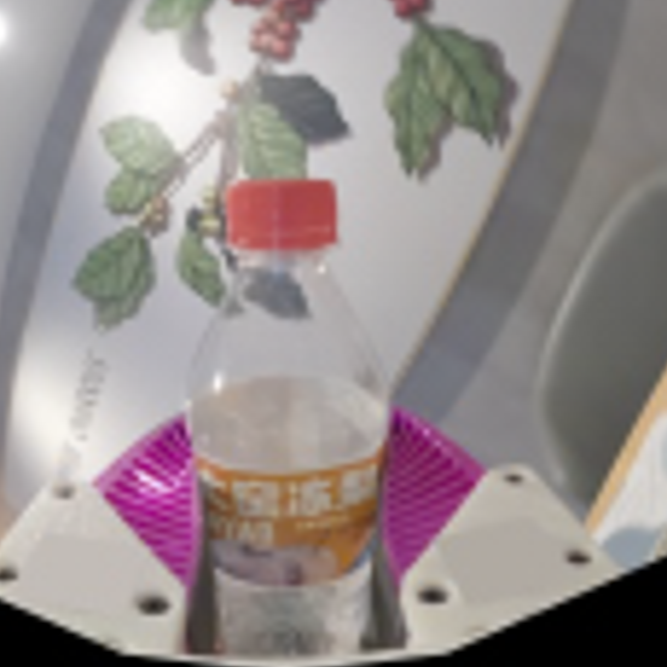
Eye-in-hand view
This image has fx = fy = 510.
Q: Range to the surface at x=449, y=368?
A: 1297 mm from the camera.
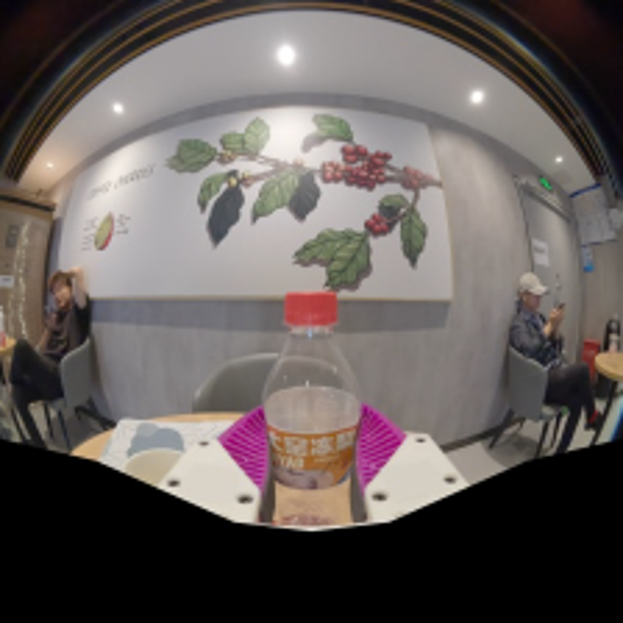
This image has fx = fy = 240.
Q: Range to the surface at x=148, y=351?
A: 1224 mm from the camera.
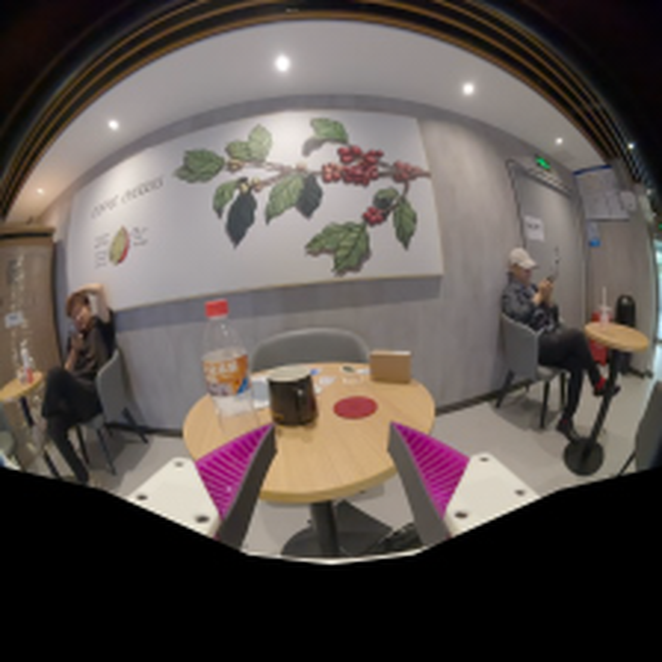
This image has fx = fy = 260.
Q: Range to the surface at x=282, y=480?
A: 311 mm from the camera.
